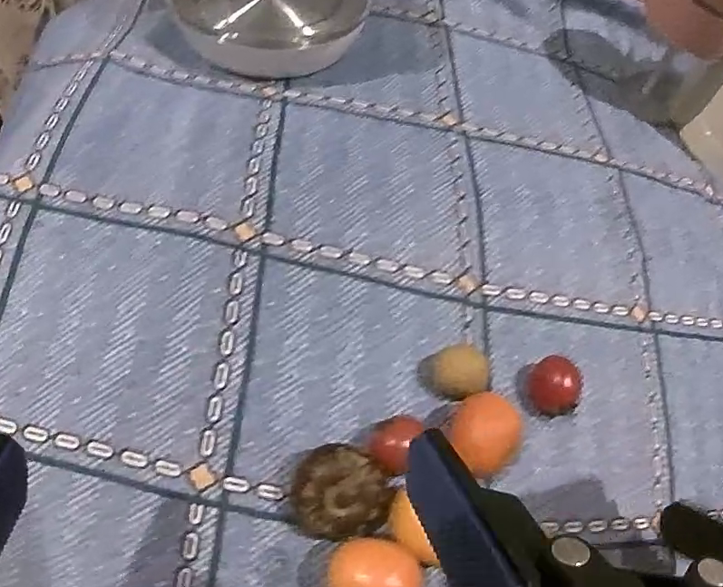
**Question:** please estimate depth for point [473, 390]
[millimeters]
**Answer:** 270mm.

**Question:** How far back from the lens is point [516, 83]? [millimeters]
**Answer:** 423mm.

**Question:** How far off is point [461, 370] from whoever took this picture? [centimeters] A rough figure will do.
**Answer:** 27cm.

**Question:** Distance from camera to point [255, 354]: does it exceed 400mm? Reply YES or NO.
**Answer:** NO.

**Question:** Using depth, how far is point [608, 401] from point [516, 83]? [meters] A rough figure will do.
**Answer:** 0.26m.

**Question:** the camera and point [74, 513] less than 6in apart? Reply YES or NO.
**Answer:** NO.

